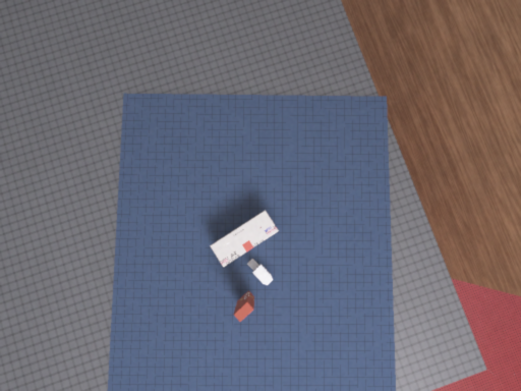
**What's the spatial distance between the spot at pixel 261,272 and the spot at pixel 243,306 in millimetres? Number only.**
75

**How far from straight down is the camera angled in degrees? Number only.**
6

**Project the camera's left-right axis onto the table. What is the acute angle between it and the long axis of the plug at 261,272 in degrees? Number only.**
46

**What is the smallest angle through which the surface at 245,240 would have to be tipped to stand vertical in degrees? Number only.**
90

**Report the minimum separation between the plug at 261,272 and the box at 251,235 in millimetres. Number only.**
15

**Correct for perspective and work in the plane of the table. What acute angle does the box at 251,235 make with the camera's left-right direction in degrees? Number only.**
33

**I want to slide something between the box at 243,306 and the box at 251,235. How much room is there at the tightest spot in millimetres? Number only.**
52

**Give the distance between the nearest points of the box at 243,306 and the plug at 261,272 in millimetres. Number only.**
23

